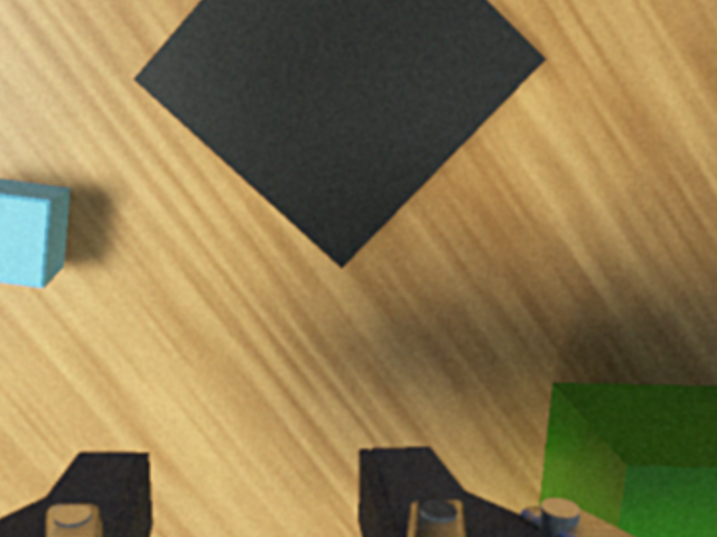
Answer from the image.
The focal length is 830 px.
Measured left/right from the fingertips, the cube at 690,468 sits 8.0 cm right.
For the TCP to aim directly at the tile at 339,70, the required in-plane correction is 1.8 cm right and 6.2 cm up.
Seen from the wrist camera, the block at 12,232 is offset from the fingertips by 4.9 cm left.
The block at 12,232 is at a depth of 16.7 cm.
